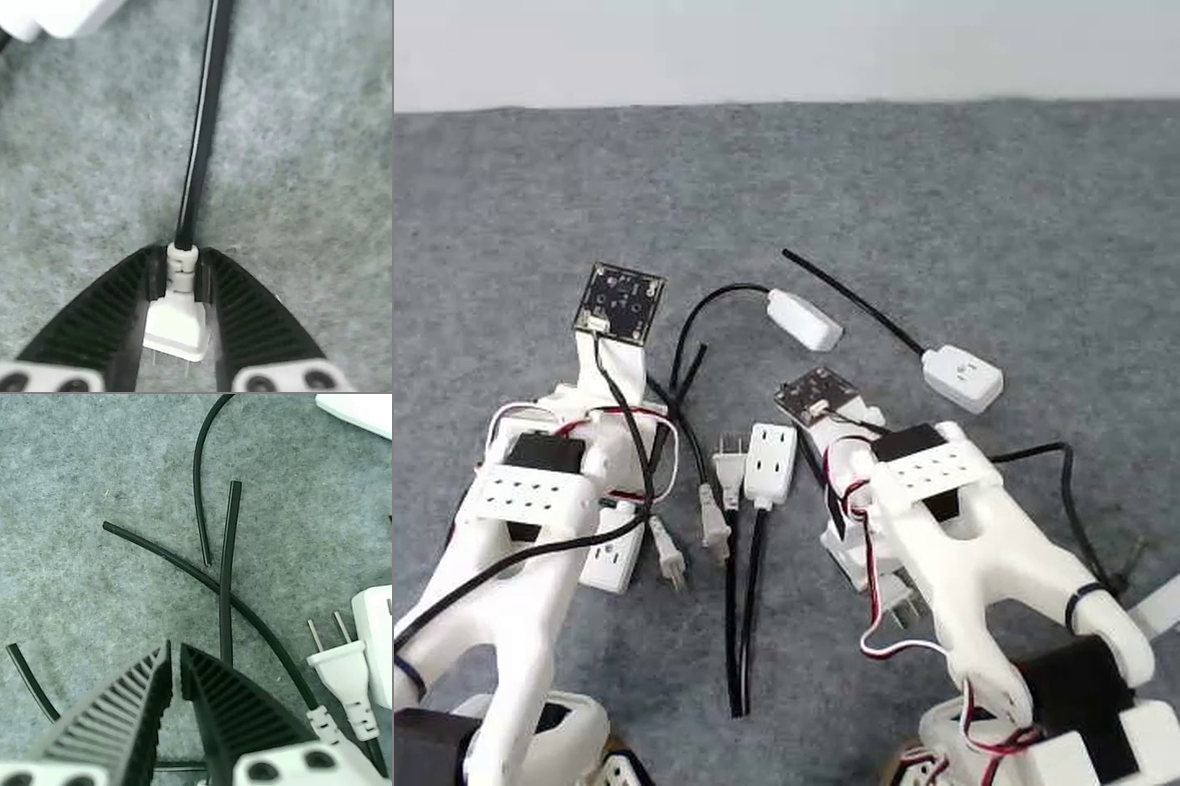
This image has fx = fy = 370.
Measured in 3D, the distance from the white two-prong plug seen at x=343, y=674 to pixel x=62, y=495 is 144 mm.
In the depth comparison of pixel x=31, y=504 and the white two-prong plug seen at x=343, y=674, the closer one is the white two-prong plug seen at x=343, y=674.
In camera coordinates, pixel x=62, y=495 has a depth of 172 mm.
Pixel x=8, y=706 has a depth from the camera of 161 mm.
